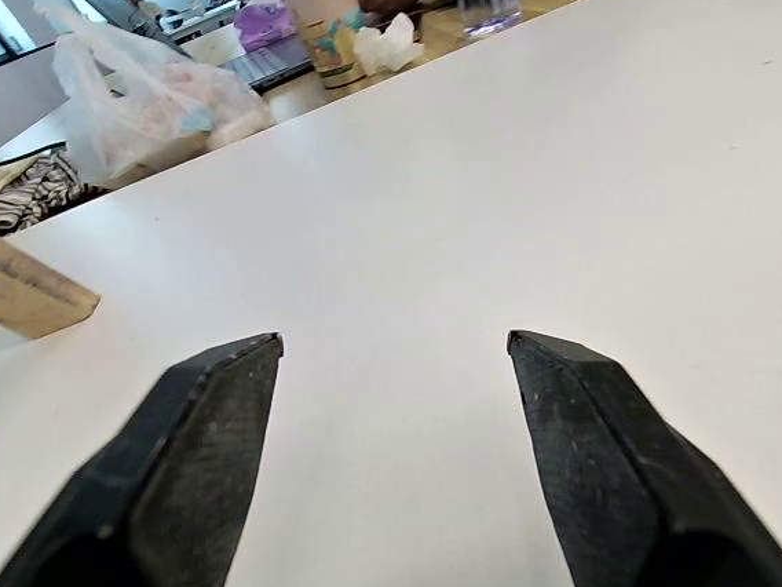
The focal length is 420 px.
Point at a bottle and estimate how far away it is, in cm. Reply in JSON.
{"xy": [329, 15], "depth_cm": 43.0}
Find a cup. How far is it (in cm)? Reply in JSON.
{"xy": [488, 6], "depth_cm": 42.8}
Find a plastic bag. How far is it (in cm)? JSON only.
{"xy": [179, 108], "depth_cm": 38.7}
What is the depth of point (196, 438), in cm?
6.2
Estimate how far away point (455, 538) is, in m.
0.096
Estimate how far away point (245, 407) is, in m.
0.081
